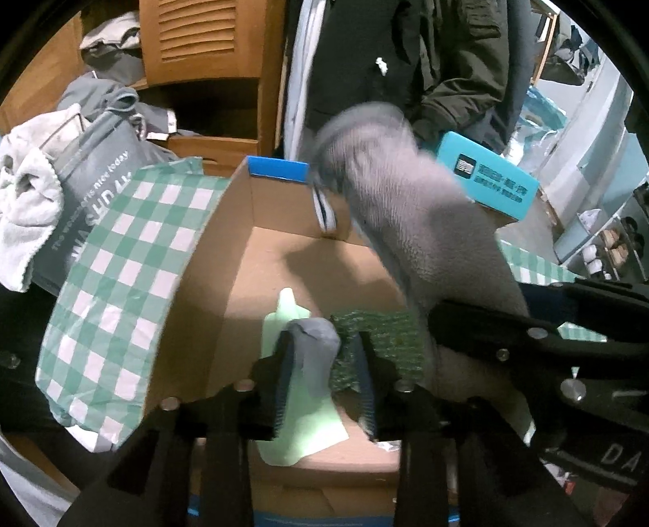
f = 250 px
Is the camera more than 4.2 cm away from the glove at (426, 226)? yep
Assess if the rolled grey sock at (316, 349) is at a larger distance from the camera than the point at (360, 70). nope
distance from camera to the cardboard box at (200, 304) (centimetres)? 19.0 cm
Range to the point at (186, 272) (centimetres)? 16.0 cm
In this image, which is closer: the point at (518, 267) or the point at (391, 179)? the point at (391, 179)
what is distance between the point at (324, 290) and the cardboard box at (200, 304)
Give it in centimetres. 14.5 cm
The point at (275, 267) and the point at (462, 142): which of them is farther from the lens? the point at (462, 142)
Compute the norm of the vector from the point at (518, 267) to the point at (186, 272). Give it in centimetres. 49.9 cm
